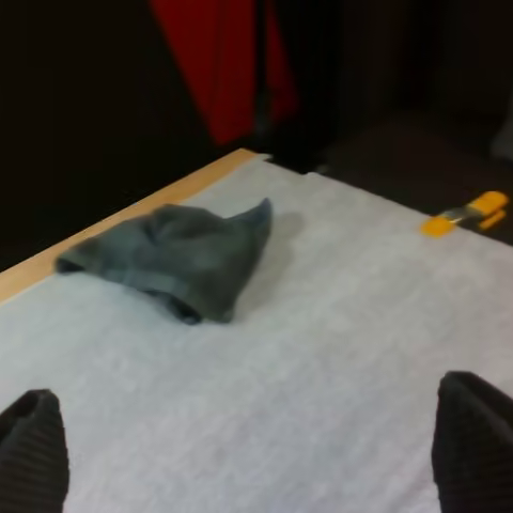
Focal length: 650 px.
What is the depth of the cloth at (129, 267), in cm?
67.3
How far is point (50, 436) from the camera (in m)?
0.096
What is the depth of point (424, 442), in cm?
49.0
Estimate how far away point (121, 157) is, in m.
1.058
